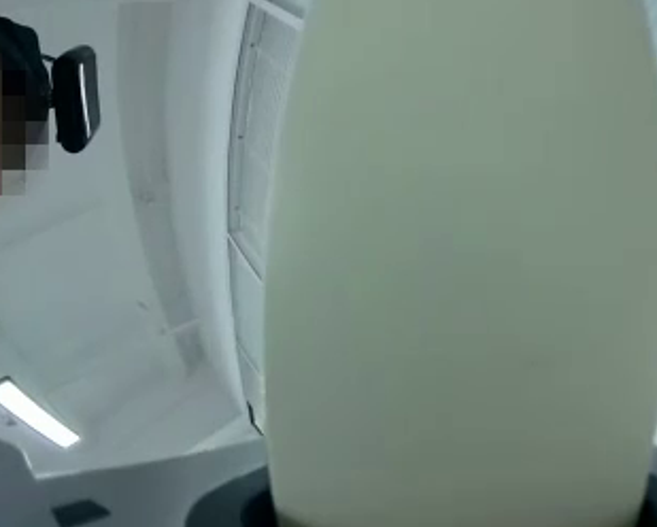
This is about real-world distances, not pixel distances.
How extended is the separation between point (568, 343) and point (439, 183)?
0.131 ft

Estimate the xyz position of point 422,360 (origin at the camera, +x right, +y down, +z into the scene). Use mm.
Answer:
(17, 18, 57)

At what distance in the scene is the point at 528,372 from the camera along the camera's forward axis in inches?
1.96

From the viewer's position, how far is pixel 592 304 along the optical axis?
4.5 cm

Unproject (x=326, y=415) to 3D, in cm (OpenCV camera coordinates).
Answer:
(-0.2, 3.0, 6.3)

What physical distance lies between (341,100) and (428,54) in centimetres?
2.1

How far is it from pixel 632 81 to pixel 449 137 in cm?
4.5

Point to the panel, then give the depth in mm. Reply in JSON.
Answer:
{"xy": [464, 190], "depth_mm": 55}

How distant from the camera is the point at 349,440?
0.203 feet

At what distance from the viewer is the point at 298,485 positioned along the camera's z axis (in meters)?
0.067

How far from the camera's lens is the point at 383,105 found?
62 millimetres

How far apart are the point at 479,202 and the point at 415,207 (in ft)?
0.040

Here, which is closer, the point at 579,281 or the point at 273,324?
the point at 579,281

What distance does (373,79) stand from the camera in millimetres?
63

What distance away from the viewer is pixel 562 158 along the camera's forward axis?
0.159ft

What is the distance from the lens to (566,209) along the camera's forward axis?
0.158 ft
